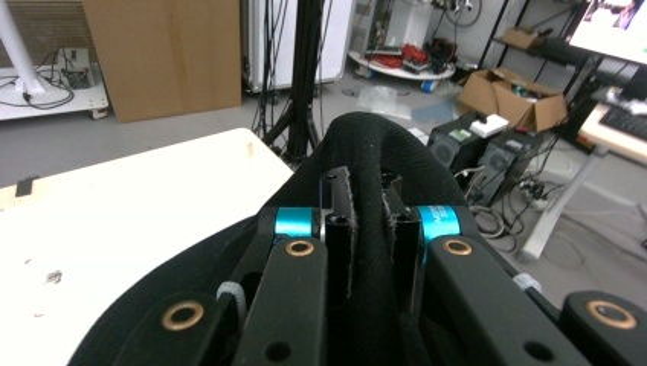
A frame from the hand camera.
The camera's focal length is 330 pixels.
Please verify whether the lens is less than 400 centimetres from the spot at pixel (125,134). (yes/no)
yes
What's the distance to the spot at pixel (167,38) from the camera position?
174.8 centimetres
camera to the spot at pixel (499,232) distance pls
154.5 centimetres
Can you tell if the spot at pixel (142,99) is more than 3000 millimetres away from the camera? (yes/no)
no
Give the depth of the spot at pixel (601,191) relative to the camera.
192.2 centimetres
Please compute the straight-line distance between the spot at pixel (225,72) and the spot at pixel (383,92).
123.2 centimetres
